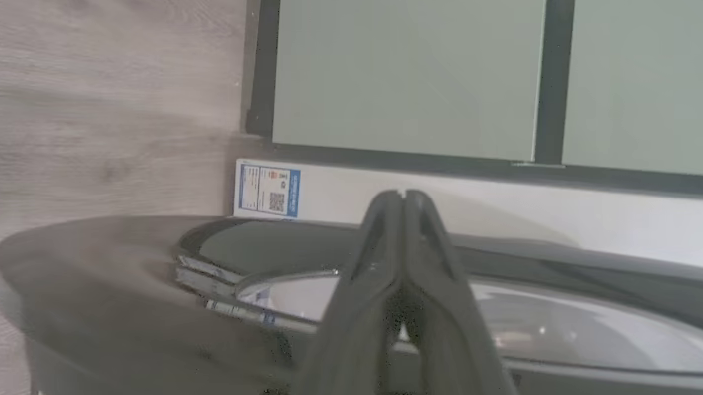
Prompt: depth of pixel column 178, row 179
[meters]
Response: 0.726 meters

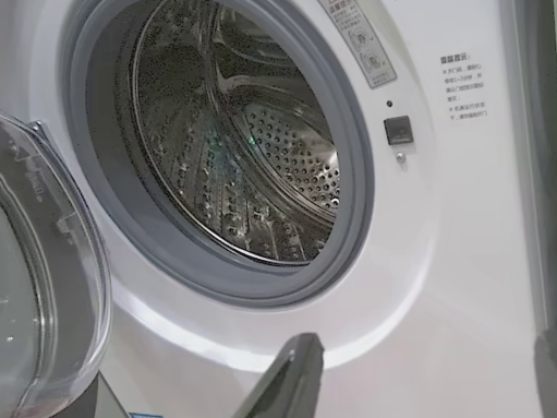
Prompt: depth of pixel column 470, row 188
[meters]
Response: 0.431 meters

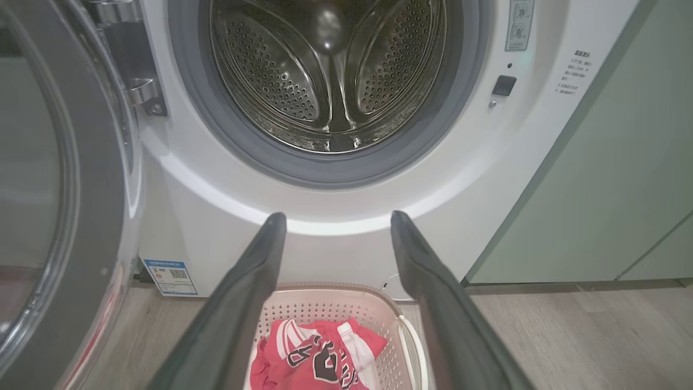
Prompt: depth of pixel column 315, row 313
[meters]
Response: 0.492 meters

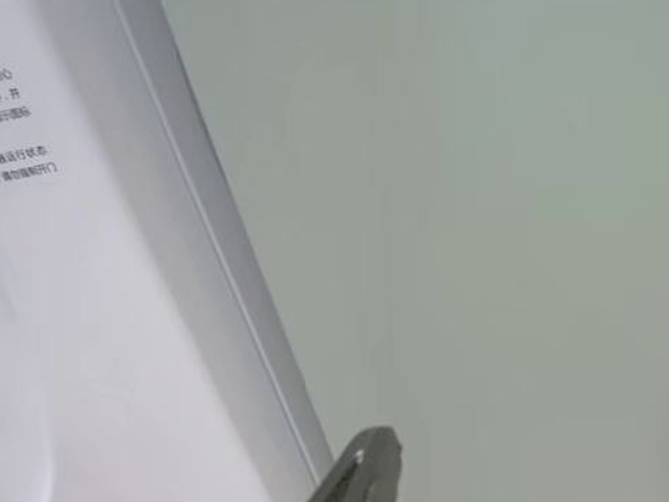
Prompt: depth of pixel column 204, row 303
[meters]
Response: 0.336 meters

